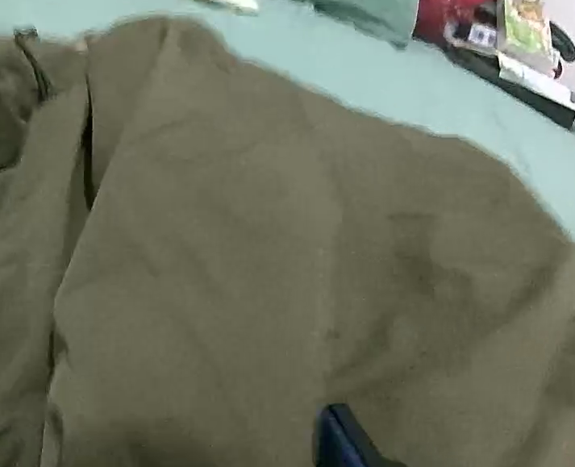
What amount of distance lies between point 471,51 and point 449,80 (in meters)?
0.376

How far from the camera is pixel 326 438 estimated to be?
0.099 m

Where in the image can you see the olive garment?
[188,262]

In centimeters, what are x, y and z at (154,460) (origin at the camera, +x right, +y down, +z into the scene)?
(-2.6, 4.8, 9.4)

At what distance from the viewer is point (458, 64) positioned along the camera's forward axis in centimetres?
77.7

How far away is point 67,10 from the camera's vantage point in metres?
0.376

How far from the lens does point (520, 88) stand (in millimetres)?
869

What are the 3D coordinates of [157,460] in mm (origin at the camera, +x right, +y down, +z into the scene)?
(-26, 48, 95)

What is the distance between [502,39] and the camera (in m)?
0.958

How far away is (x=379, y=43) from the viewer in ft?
2.132

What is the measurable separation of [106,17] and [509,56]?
0.853 metres

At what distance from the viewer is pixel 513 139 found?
20.72 inches

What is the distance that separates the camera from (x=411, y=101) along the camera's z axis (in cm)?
46.4
